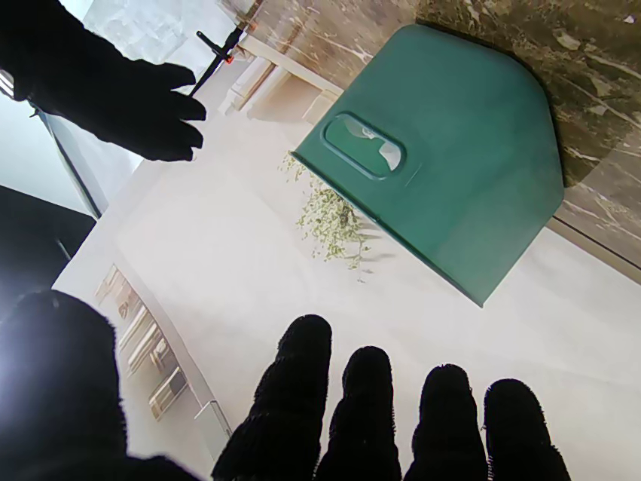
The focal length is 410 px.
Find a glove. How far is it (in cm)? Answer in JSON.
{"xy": [108, 91], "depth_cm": 28.3}
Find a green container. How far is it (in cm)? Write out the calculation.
Pixel: (433, 148)
Edges: (386, 230), (520, 65)
Size in pixels = √((520 − 386)² + (230 − 65)²) = 213 px
Real size ≈ 14.1 cm
Distance = focal length × real size / size in pixels = 410 × 14.1 / 213 = 27.1 cm
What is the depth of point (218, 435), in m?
0.77
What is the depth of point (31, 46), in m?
0.25
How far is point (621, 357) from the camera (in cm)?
51.9
